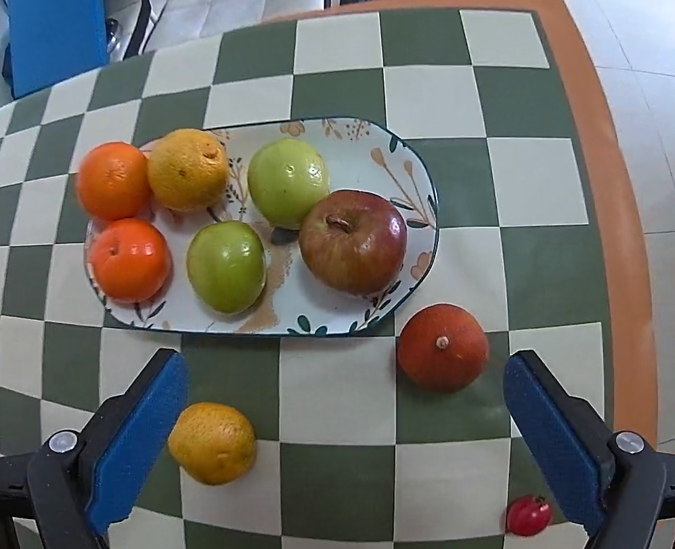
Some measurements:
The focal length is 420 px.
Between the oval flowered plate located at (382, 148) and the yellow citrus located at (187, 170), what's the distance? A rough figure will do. Close to 134mm.
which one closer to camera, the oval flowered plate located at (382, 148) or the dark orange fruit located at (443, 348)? The dark orange fruit is closest.
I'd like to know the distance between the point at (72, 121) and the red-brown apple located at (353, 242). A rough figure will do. The distance is about 356mm.
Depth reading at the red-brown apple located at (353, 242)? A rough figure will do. It's 226mm away.
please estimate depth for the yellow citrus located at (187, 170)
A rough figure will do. Somewhere near 255mm.
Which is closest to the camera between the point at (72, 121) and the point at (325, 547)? Closer: the point at (325, 547)
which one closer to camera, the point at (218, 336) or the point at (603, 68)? The closer one is the point at (218, 336).
